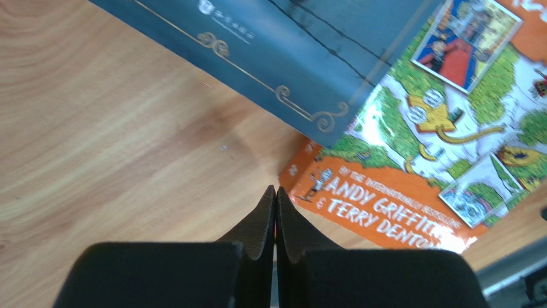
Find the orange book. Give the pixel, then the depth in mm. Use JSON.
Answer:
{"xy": [417, 128], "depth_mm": 147}

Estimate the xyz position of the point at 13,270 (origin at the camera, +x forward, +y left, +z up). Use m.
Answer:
(0.171, 0.164, -0.071)

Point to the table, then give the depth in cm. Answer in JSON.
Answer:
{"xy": [96, 141], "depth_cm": 14.5}

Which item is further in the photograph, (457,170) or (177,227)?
(177,227)

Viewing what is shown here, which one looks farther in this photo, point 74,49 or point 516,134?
point 516,134

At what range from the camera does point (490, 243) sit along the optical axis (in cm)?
25.6

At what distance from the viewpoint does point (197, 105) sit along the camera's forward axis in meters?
0.147

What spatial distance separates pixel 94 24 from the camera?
0.121m

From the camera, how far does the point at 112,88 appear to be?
13.5 cm

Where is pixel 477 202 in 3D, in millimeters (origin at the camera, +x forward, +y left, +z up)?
(171, -125, -28)

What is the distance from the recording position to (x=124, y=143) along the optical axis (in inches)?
5.84

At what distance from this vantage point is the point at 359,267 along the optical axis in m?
0.031

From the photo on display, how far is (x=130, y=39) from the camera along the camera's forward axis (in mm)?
127

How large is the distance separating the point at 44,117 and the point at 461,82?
20.8 centimetres

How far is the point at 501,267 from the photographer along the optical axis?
0.902 feet

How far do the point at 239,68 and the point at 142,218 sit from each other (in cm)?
11.4

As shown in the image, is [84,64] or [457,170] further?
[457,170]

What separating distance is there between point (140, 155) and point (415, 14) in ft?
0.506

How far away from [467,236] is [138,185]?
21.2cm
